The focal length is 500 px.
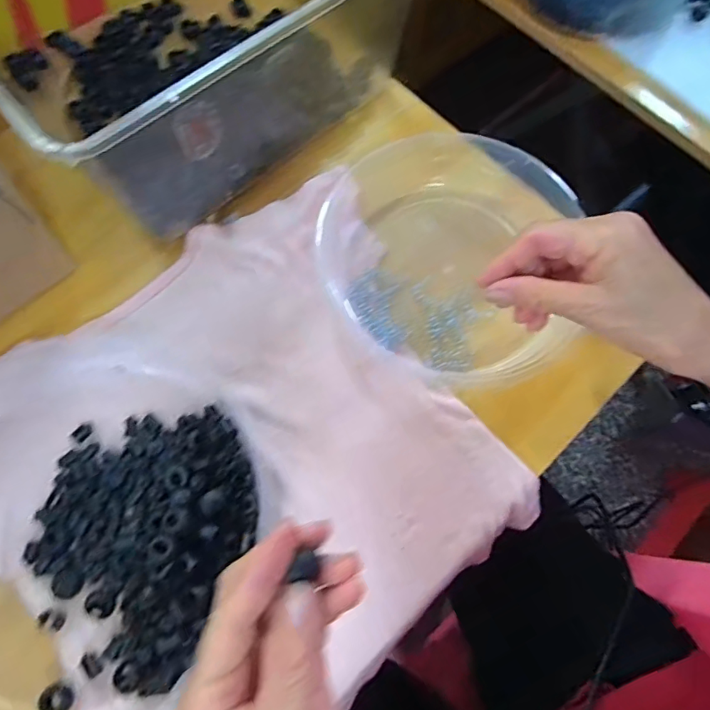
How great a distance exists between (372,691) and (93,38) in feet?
2.110

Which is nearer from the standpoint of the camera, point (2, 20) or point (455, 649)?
point (2, 20)

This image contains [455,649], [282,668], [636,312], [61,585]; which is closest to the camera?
[282,668]

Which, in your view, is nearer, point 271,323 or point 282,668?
point 282,668

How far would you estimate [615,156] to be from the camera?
2.651 feet

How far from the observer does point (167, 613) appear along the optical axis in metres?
0.307

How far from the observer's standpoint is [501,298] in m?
0.299

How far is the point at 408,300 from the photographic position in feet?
1.241

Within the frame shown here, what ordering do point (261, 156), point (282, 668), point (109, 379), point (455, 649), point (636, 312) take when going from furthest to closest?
point (455, 649) > point (261, 156) > point (109, 379) > point (636, 312) > point (282, 668)

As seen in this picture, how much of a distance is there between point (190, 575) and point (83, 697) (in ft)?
0.303

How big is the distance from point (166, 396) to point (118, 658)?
0.159 meters

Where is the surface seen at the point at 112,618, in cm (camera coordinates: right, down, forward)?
(-14.7, 15.9, 31.5)

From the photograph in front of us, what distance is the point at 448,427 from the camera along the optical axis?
0.354 meters

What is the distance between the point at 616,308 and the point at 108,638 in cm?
35.3

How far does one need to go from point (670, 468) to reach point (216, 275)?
78.5 cm

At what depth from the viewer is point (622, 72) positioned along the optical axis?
51.6 cm

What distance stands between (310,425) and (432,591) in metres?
0.132

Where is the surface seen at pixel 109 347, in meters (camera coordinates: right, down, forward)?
(-0.180, -0.007, 0.370)

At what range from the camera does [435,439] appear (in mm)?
352

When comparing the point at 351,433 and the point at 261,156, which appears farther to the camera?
the point at 261,156

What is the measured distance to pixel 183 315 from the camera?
0.378 m

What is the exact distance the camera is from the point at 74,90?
44.7 centimetres

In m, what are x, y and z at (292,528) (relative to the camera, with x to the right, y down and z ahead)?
(-0.026, 0.072, 0.212)
